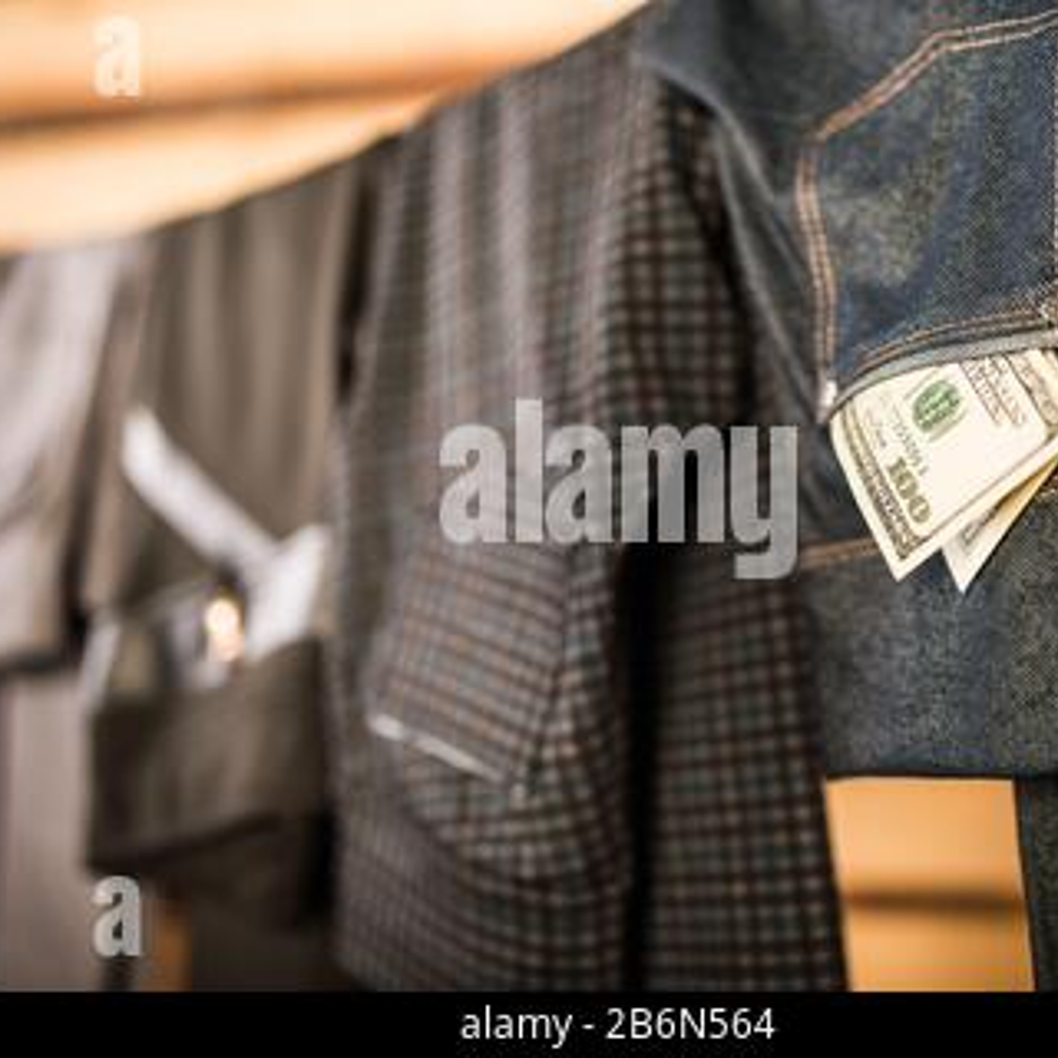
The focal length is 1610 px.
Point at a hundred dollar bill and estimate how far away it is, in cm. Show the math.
Location: (947, 447)
Endpoints: (857, 504), (1053, 381)
Size in pixels = sqrt((1053 - 857)^2 + (504 - 381)^2) = 231 px
Real size ≈ 8.4 cm
Depth = focal length * real size / size in pixels = 1610 * 8.4 / 231 = 58.5 cm
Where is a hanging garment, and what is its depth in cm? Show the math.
Location: (550, 652)
Endpoints: (530, 71), (590, 983)
Size in pixels = sqrt((590 - 530)^2 + (983 - 71)^2) = 914 px
Real size ≈ 40.8 cm
Depth = focal length * real size / size in pixels = 1610 * 40.8 / 914 = 71.9 cm
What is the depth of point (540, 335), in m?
0.717
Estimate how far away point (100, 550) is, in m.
0.891
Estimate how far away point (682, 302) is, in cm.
68.1
